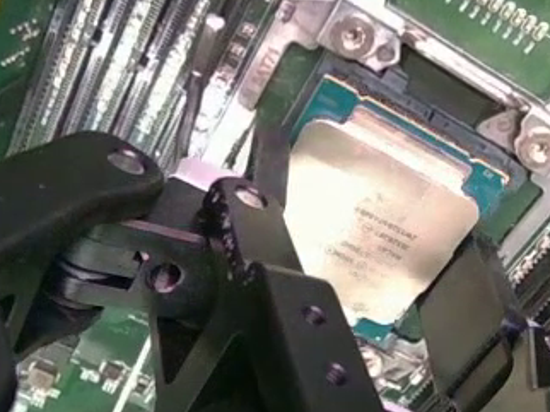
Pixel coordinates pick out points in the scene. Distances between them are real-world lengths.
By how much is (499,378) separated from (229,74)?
0.082 m

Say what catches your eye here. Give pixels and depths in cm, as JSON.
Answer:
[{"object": "cpu", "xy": [380, 219], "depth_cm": 14.4}]

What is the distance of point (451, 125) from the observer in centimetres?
14.3

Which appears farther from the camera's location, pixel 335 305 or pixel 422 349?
pixel 422 349

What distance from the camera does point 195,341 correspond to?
108mm

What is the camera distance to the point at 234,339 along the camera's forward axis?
0.090m

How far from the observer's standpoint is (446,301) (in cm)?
14.4

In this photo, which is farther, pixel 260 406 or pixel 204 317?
pixel 204 317

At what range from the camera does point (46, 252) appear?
8.8 cm

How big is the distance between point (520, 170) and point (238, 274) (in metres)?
0.080

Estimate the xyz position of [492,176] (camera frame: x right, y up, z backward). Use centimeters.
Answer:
(4.6, 0.6, -14.0)

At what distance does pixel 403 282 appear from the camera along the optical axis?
15.1cm

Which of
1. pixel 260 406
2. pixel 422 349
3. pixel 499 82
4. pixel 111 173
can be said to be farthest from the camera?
pixel 422 349

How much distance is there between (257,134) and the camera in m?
0.137

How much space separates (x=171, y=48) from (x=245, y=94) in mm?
18

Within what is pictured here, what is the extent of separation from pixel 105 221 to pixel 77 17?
63 mm

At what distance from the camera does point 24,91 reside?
147mm

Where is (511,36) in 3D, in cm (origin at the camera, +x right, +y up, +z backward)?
(4.8, 3.5, -13.7)
